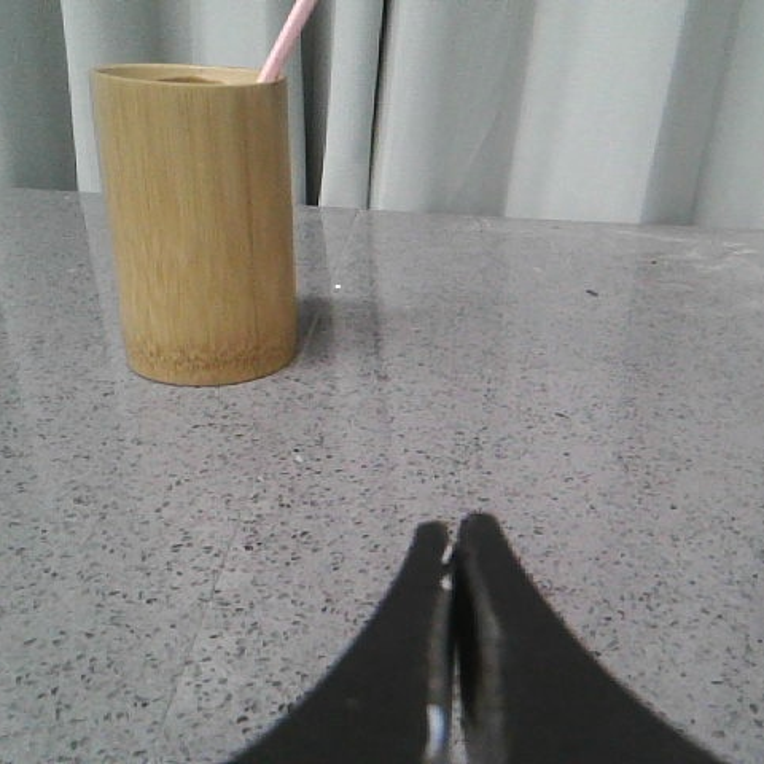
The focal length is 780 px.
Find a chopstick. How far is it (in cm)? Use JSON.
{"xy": [285, 38], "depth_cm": 33.8}
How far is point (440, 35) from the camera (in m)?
0.62
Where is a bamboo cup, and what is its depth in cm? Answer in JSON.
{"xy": [196, 220], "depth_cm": 31.3}
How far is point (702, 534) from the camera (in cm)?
27.2
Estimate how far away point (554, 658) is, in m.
0.08
